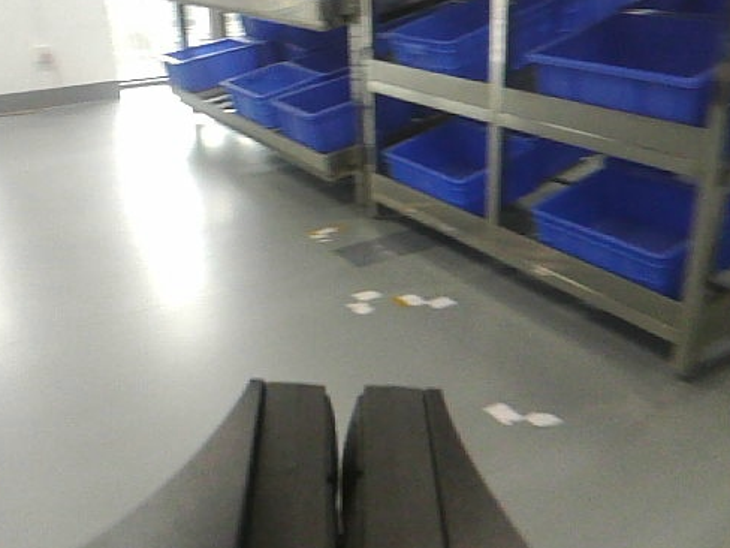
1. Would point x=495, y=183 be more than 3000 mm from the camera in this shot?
no
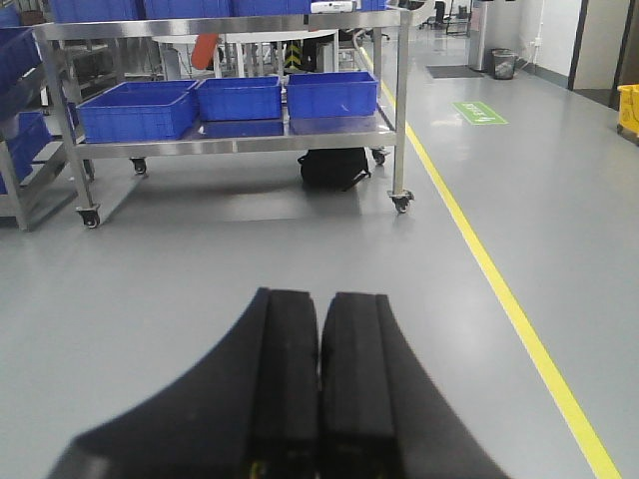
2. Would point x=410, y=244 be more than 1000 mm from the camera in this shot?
yes
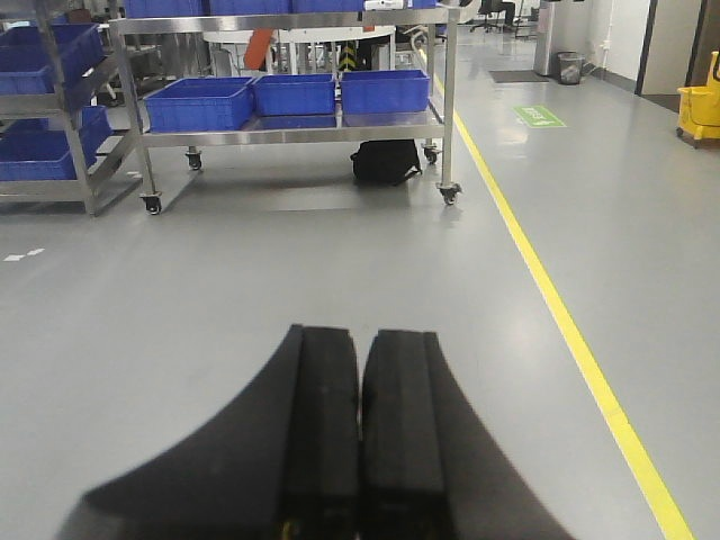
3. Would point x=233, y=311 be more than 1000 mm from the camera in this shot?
yes
